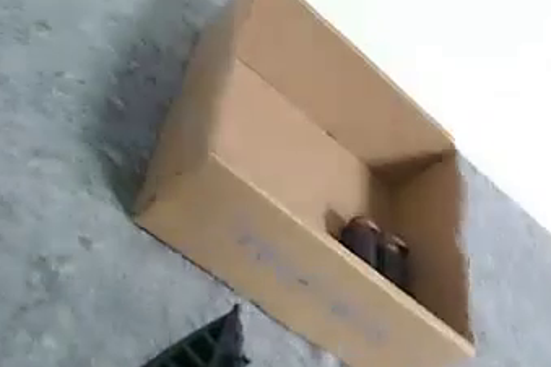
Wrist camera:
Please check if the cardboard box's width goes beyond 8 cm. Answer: yes
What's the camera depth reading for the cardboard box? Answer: approximately 26.3 cm
